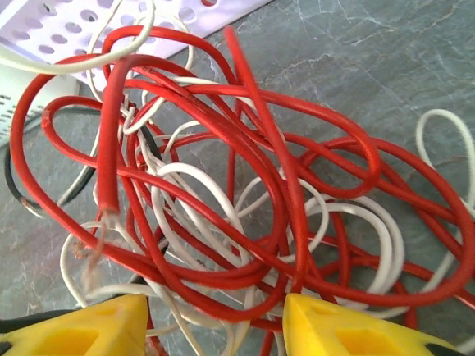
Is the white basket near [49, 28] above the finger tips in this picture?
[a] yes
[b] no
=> a
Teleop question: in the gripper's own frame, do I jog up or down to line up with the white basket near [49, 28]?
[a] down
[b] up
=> b
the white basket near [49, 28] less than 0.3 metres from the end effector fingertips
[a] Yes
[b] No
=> a
